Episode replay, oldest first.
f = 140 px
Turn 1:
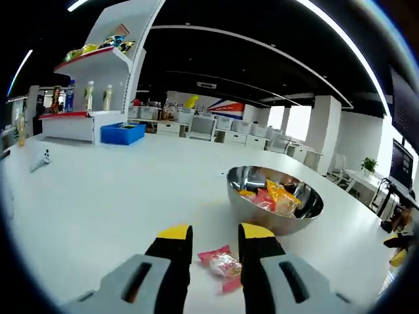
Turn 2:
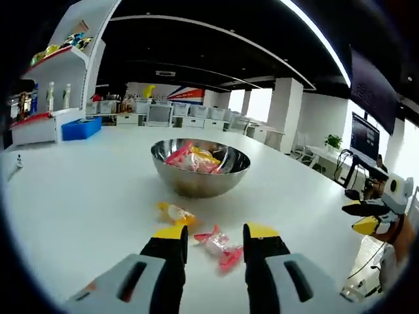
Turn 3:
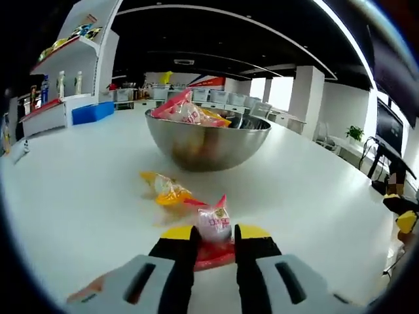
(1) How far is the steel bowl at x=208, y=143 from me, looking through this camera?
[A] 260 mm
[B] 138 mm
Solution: B
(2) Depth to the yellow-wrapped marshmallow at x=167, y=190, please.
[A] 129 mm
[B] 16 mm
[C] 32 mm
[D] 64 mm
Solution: A
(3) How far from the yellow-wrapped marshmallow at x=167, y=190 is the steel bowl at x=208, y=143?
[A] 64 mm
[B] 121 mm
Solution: A
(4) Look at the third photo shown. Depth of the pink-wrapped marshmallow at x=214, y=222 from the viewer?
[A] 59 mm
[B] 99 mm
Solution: B
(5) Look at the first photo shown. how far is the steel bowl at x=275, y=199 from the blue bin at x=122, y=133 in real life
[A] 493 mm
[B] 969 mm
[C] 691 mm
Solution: C
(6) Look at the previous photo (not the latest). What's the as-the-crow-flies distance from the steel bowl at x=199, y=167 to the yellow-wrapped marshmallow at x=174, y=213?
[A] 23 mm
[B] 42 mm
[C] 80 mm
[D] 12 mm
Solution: C
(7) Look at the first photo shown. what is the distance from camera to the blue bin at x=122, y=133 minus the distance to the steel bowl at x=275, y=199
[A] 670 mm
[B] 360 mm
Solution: B
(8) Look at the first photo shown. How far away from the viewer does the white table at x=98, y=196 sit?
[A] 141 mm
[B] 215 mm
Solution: B
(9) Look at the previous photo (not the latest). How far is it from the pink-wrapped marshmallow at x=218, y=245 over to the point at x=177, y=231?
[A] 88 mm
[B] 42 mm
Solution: A
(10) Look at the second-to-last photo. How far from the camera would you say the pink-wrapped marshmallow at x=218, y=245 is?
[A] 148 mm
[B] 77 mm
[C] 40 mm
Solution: A
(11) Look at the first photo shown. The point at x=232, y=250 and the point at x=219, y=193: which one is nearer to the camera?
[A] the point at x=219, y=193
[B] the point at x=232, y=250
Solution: B
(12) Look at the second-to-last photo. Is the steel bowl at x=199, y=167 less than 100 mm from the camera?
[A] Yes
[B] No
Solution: B
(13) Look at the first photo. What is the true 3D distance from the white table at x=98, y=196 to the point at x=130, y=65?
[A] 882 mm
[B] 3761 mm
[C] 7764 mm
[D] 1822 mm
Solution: A
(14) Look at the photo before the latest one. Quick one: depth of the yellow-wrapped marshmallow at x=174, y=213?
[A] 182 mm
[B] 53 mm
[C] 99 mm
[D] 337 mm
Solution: A
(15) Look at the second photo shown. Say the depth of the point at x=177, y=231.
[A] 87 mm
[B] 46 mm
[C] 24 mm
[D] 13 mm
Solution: A
